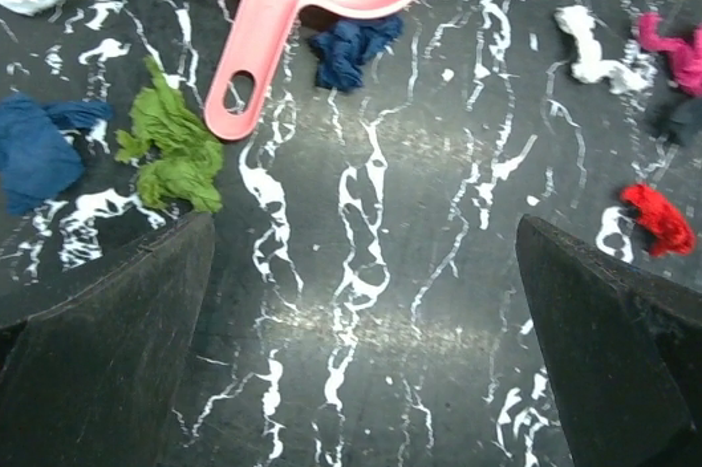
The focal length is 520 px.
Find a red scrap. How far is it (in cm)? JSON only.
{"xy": [660, 216], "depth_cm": 31.4}
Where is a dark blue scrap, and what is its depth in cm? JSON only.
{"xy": [19, 141], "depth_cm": 23.3}
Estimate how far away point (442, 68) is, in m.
0.30
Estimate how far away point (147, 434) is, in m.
0.11
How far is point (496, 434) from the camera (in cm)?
30.3
